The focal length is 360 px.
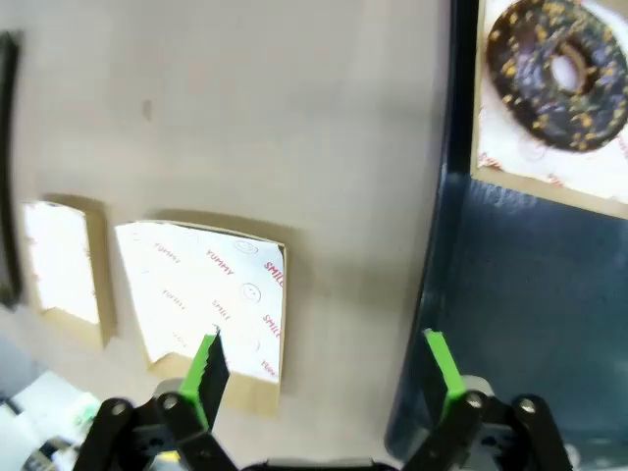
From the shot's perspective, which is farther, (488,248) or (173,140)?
(173,140)

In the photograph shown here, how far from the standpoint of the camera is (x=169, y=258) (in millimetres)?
265

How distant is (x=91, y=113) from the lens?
0.886ft

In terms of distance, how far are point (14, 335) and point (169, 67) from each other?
520mm

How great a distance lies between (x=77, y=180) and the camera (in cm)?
29.3

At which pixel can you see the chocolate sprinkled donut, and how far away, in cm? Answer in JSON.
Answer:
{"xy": [559, 74], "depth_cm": 13.9}

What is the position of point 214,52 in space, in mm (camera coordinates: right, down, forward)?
(-73, -140, 226)

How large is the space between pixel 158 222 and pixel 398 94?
18.9 centimetres

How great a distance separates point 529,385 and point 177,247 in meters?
0.29

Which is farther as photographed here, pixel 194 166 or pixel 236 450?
pixel 236 450

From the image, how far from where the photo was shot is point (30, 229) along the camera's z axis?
0.30 metres

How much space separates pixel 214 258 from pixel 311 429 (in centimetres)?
17.2

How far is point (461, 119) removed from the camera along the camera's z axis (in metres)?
0.18

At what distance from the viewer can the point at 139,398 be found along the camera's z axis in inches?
13.66

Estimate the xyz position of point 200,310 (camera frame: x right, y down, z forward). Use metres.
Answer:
(-0.095, 0.055, 0.284)

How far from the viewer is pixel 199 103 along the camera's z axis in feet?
0.78

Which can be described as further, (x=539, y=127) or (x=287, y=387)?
(x=287, y=387)

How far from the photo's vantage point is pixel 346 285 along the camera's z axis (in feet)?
0.80
